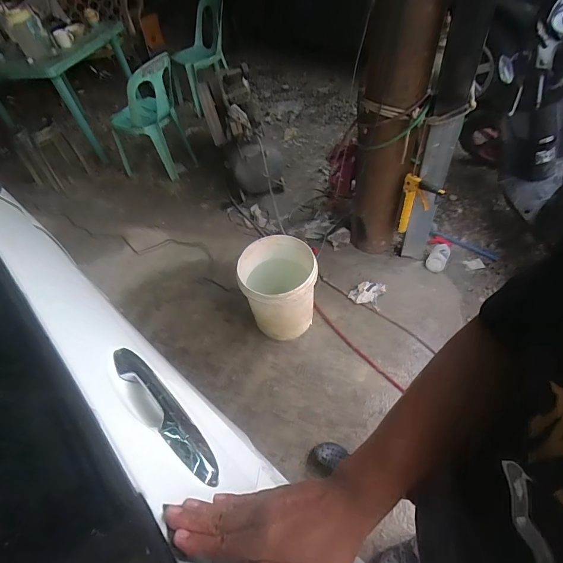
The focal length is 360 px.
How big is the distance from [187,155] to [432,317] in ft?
6.46

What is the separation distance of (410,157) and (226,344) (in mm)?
1131

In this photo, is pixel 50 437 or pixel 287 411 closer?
pixel 50 437

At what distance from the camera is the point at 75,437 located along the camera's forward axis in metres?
0.38

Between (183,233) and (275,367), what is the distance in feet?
3.27

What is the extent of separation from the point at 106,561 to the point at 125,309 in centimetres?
165.8

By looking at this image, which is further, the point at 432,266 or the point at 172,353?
the point at 432,266

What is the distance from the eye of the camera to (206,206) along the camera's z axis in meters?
2.32

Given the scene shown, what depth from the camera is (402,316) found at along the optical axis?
1.64 metres

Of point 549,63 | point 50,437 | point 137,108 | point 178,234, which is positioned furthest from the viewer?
point 137,108

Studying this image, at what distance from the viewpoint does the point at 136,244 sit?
2.09 meters

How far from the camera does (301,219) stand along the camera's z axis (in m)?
2.14

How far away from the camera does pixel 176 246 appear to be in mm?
2030

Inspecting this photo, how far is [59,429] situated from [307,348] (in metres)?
1.25

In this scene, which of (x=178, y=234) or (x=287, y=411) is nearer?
(x=287, y=411)

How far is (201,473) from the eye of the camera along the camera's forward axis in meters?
0.41

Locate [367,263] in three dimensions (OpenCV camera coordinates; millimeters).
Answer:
(445, -93, 1850)

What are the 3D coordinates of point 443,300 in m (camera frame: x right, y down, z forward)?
(0.760, 0.088, 1.688)

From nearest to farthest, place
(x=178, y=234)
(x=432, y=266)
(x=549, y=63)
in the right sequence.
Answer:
(x=549, y=63) → (x=432, y=266) → (x=178, y=234)

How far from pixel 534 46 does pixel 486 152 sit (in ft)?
3.17

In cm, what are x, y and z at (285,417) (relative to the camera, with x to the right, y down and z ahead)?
(1.5, 52.8, 139.9)

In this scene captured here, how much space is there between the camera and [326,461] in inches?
49.51

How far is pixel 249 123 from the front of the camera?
1.87 m
